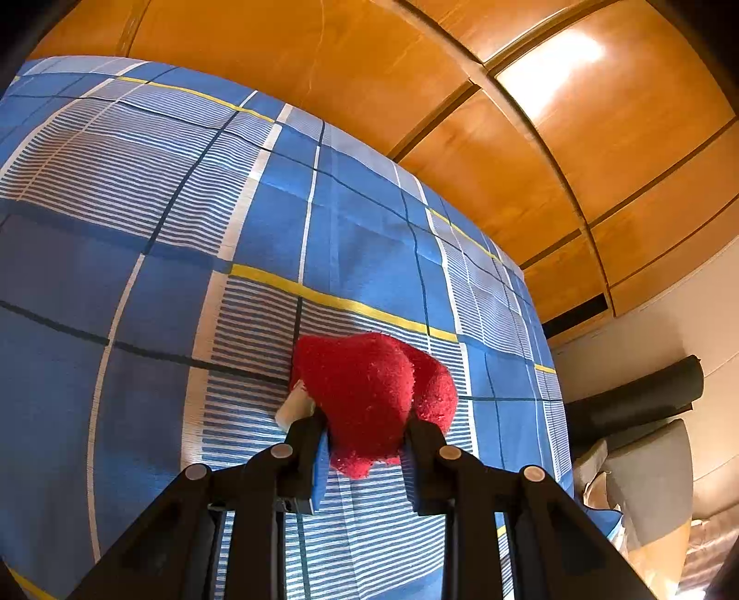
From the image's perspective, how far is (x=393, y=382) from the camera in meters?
0.096

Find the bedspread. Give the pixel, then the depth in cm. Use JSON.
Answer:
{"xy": [139, 231], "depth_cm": 9.3}

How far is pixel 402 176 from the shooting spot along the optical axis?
0.280m

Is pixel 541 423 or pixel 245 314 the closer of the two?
pixel 245 314

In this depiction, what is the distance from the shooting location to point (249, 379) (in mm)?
104

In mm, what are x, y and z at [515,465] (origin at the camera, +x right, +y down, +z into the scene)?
(130, 122, 194)

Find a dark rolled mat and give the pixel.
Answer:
(638,393)

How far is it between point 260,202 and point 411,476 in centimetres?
15.0

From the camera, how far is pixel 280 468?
0.070 metres

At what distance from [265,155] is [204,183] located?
2.22 inches

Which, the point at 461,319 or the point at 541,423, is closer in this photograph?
the point at 461,319

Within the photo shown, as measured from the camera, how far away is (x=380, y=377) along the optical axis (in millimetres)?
97

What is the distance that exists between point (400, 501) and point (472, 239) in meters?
0.310

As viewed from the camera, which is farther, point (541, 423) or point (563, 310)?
point (563, 310)

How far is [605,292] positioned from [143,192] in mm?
1029

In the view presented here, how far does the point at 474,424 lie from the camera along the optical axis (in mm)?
178

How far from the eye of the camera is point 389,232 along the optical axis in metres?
0.207

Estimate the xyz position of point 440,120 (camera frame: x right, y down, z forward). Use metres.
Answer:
(0.094, -0.245, 0.273)

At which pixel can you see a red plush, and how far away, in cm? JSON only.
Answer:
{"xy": [370, 388], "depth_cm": 9.6}

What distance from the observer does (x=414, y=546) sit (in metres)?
0.111
